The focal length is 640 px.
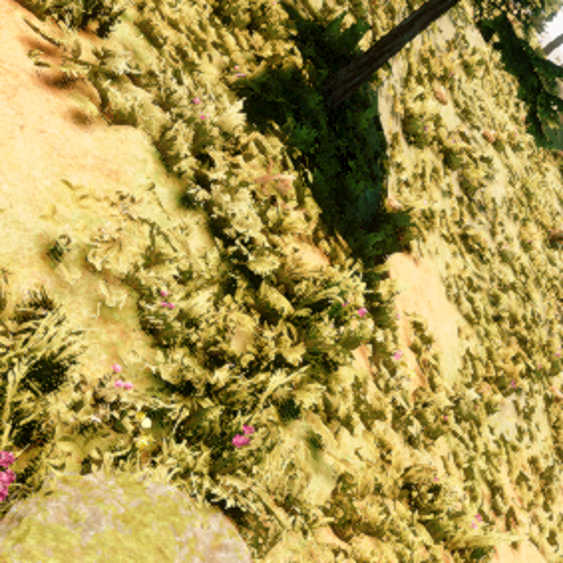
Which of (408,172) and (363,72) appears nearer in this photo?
(363,72)

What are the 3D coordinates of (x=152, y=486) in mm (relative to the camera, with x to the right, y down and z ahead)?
(-565, 919, 2903)

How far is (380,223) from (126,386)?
15.5 ft

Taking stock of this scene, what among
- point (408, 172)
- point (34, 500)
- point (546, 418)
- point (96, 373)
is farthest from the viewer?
point (546, 418)

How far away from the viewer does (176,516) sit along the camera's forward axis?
2.80 m

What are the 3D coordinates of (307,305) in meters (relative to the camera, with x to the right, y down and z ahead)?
(0.19, 0.16, 4.17)

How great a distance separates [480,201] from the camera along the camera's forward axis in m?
11.1

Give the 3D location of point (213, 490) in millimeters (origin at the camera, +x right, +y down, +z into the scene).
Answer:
(-302, 976, 3001)

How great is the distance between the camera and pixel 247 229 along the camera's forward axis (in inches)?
164

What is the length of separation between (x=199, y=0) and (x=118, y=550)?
4574mm

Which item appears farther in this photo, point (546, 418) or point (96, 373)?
point (546, 418)

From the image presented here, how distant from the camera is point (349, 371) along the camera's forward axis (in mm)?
4358

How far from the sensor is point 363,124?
268 inches

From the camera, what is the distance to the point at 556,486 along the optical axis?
31.6ft

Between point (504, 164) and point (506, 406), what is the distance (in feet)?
17.8

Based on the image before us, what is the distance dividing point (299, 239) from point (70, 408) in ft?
7.89

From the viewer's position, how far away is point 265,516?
3252mm

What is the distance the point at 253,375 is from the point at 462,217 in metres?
7.96

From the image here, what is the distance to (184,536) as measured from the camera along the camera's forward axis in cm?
271

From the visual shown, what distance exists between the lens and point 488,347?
380 inches

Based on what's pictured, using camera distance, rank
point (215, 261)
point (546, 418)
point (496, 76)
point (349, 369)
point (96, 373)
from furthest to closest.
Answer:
point (496, 76), point (546, 418), point (349, 369), point (215, 261), point (96, 373)

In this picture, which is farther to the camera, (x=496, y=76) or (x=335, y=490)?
(x=496, y=76)

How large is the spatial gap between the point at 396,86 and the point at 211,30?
4.64 metres
